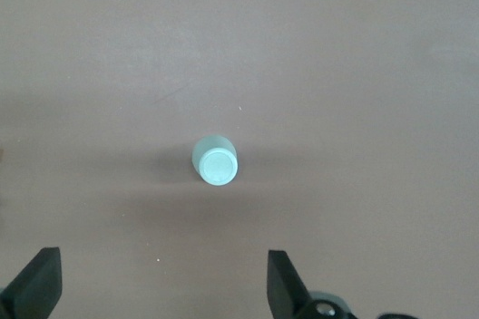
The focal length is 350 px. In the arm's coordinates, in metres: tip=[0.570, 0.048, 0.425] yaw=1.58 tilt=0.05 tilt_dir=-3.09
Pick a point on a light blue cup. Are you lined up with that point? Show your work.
Light blue cup: pixel (213, 151)
Going straight down, the gripper lands at: (182, 149)
Gap right in the picture ~ 0.046 m
Gap up in the picture ~ 0.005 m
Picture right, in the arm's axes = (cos(yaw), sin(yaw)) = (cos(1.58), sin(1.58)) = (-0.009, 1.000)
Picture up, in the arm's axes = (-sin(yaw), cos(yaw)) = (-1.000, -0.009)
Move = gap right * picture right + gap up * picture up = 0.046 * (-0.009, 1.000) + 0.005 * (-1.000, -0.009) = (-0.005, 0.046) m
Target = tip + move = (0.570, 0.048) + (-0.005, 0.046) = (0.565, 0.094) m
Length of the move = sqrt((-0.005)**2 + 0.046**2) = 0.046 m
Lined up (within 0.02 m)? 0.046 >= 0.02, so no
